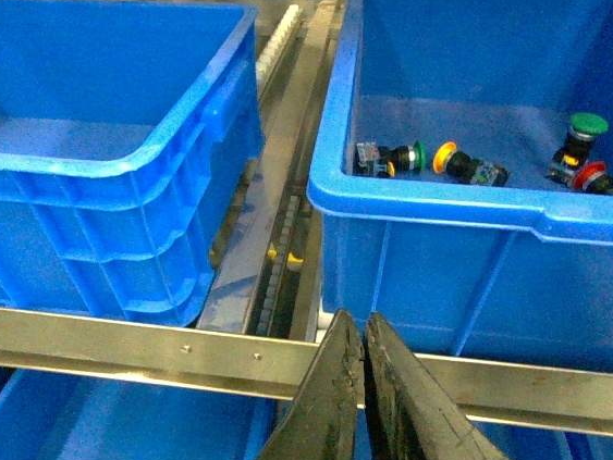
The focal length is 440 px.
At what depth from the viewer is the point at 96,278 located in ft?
1.060

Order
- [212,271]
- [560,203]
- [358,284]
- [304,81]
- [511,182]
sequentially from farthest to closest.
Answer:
[304,81] → [511,182] → [212,271] → [358,284] → [560,203]

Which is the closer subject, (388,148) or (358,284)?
(358,284)

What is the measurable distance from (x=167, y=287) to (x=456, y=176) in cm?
36.9

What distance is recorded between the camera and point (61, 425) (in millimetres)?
738

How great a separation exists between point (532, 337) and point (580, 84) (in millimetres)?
481

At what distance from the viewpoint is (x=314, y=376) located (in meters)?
0.075

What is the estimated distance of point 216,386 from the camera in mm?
339

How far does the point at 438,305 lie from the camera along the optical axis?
29.2cm

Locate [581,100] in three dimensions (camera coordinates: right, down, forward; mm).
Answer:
(393, -185, 605)

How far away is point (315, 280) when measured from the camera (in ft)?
1.285

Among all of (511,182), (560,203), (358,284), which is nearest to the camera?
(560,203)

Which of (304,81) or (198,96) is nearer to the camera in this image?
(198,96)

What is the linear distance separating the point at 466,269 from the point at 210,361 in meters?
0.200

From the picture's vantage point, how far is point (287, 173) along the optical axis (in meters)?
0.497

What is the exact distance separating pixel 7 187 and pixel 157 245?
9.5 centimetres

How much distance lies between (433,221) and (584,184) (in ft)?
1.199

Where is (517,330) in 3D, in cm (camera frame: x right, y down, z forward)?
(14.9, 7.1, 30.2)

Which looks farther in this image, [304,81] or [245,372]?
[304,81]

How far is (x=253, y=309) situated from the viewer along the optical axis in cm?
36.7

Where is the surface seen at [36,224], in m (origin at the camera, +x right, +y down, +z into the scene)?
(-0.180, -0.004, 0.292)

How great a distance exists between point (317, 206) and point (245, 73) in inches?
9.80

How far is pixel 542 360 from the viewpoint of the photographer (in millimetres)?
326
